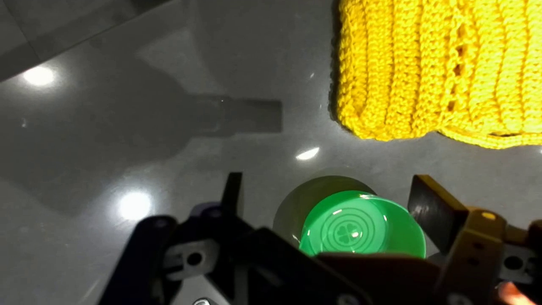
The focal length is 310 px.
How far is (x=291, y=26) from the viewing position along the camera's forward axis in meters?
0.276

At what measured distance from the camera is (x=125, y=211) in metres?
0.312

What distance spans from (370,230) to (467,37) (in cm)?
19.9

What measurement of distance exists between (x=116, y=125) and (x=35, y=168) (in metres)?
0.090

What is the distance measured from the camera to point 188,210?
316 millimetres

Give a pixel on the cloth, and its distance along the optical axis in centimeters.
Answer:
(423, 67), 26.8 centimeters

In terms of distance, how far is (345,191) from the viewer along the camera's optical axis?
313mm

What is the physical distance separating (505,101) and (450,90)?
0.053 meters

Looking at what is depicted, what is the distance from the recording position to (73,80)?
0.908 ft

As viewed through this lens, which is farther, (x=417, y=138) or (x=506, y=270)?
(x=417, y=138)

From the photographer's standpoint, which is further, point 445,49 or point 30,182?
point 30,182

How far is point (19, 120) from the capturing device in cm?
28.3

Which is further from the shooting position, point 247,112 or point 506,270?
point 247,112

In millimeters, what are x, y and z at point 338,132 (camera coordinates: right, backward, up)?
(65, -304, 20)

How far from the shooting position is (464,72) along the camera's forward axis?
26.6cm

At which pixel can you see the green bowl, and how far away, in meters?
(352,228), 0.326 meters

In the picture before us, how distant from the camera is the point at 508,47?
0.265 meters

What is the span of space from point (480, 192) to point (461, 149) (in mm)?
55

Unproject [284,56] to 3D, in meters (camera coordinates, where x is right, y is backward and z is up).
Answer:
(0.012, -0.283, 0.088)
